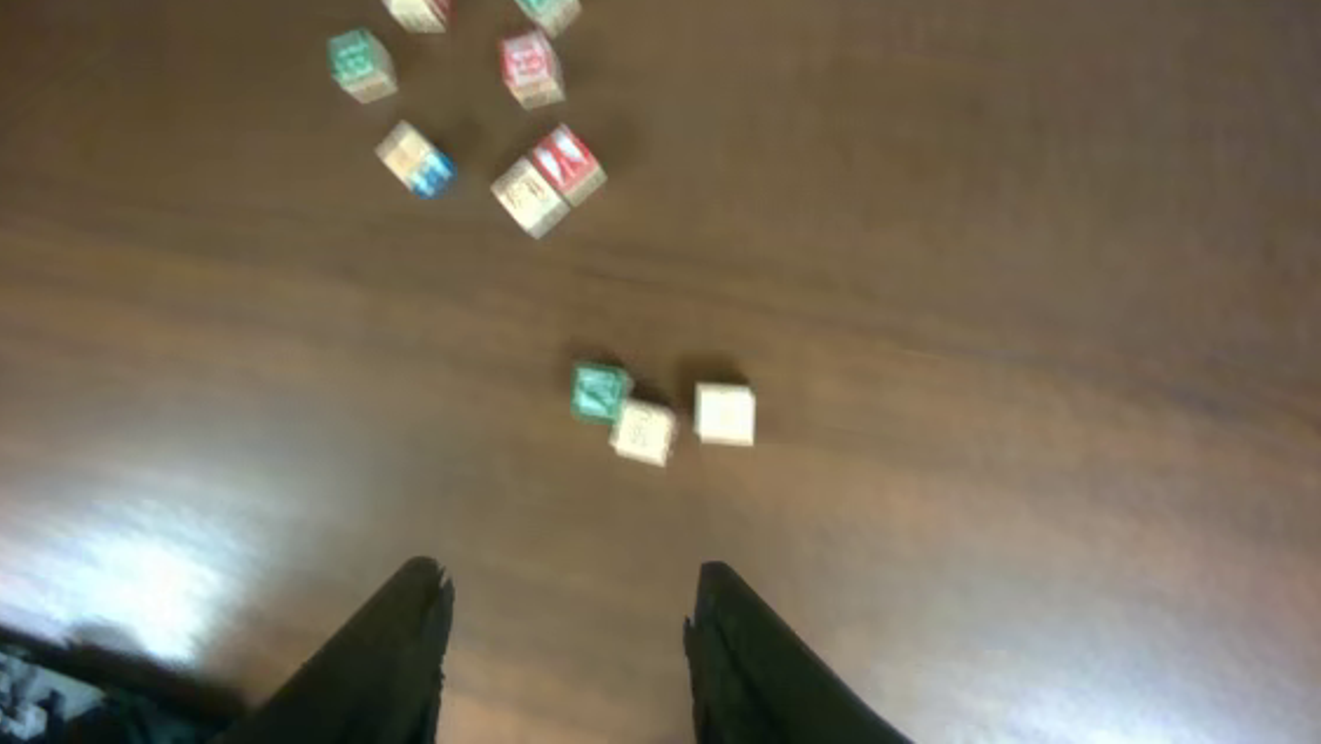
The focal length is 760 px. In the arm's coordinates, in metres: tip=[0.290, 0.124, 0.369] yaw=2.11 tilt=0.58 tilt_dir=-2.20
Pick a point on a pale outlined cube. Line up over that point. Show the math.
Pale outlined cube: pixel (526, 193)
Going straight down, the gripper lands at: (718, 440)
Gap right in the image ~ -0.115 m
Gap up in the image ~ 0.150 m
Image right, in the arm's axes = (cos(yaw), sin(yaw)) = (cos(2.11), sin(2.11)) = (-0.513, 0.858)
Image up, in the arm's axes = (-sin(yaw), cos(yaw)) = (-0.858, -0.513)
Move = gap right * image right + gap up * image up = -0.115 * (-0.513, 0.858) + 0.150 * (-0.858, -0.513) = (-0.070, -0.176) m
Goal = tip + move = (0.290, 0.124) + (-0.070, -0.176) = (0.220, -0.052) m
Length of the move = sqrt((-0.070)**2 + (-0.176)**2) = 0.189 m
Already lined up (within 0.02 m)? 0.189 >= 0.02, so no
